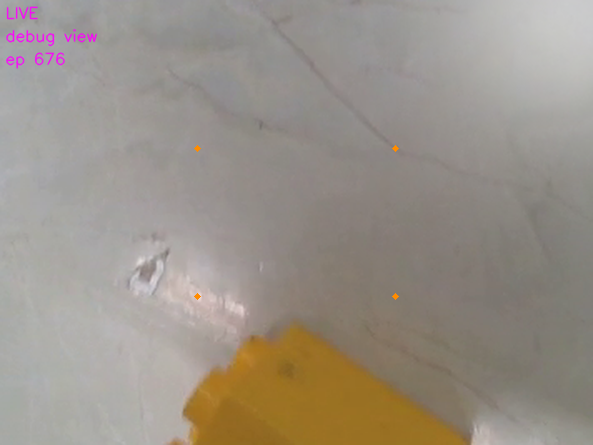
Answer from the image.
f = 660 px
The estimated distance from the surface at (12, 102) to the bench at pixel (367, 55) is 7.2 centimeters.
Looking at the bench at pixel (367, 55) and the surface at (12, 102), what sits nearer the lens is the bench at pixel (367, 55).
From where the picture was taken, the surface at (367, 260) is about 11.4 centimeters away.
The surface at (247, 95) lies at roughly 11.6 centimeters from the camera.
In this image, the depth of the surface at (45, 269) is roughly 13.6 centimeters.
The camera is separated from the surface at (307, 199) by 11.5 centimeters.
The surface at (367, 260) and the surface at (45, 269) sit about 6.8 centimeters from each other.
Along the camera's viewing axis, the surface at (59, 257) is 13.4 centimeters out.
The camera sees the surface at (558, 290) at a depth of 10.4 centimeters.
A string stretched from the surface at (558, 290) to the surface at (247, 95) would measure 6.2 centimeters.
